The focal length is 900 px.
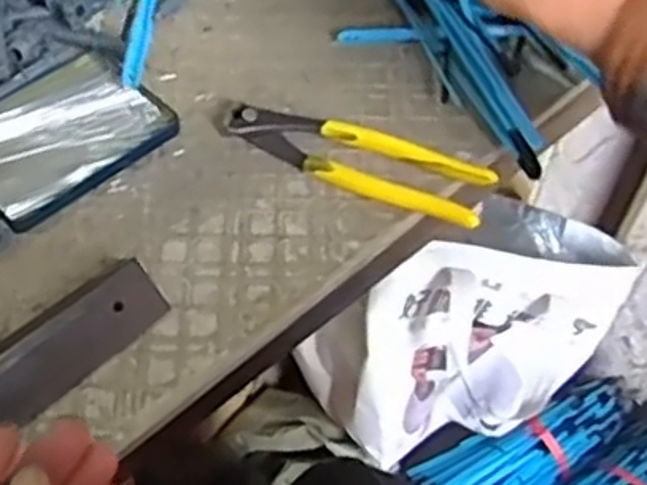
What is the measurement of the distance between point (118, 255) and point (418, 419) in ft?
1.789

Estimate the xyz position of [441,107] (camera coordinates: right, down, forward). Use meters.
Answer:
(0.074, -0.086, 0.589)

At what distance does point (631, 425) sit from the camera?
44.43 inches

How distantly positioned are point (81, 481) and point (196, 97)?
324mm

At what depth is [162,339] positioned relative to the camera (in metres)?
0.480

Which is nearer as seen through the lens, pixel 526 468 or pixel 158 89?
pixel 158 89

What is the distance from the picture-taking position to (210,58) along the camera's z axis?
2.038 ft

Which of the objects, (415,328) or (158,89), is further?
(415,328)

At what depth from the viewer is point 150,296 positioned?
483 mm

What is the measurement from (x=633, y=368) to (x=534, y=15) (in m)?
0.833

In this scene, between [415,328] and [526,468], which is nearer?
[415,328]

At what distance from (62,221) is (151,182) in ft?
0.200

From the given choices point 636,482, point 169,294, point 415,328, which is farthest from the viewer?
point 636,482

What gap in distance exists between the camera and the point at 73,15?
0.610 m

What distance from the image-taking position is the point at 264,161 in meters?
0.562

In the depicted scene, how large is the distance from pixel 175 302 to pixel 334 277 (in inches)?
3.58

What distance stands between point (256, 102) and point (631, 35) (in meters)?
0.262

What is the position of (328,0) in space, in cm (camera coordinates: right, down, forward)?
(0.2, -17.3, 65.7)

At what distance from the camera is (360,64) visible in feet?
2.011

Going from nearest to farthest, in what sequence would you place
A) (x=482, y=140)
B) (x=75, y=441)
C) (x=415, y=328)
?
(x=75, y=441) → (x=482, y=140) → (x=415, y=328)

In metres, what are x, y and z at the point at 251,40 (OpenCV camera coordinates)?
(-0.051, -0.141, 0.634)

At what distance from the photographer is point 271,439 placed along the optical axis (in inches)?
40.49

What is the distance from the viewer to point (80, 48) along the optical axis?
2.019 ft
